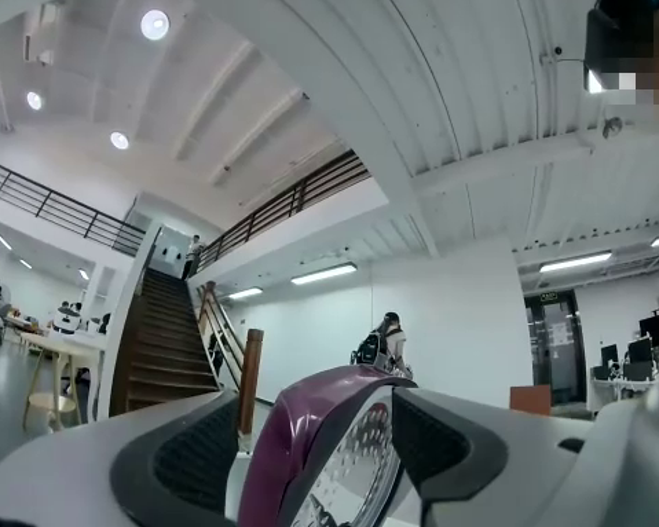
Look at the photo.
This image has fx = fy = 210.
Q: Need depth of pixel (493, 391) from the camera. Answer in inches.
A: Around 66.3 in.
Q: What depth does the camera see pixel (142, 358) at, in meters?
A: Around 1.912 m.
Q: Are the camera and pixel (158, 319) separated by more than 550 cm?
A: No.
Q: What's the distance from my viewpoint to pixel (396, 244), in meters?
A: Around 2.935 m.
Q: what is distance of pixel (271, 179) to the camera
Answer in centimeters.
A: Around 644.3 cm.
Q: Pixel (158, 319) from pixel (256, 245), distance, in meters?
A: Around 2.201 m.
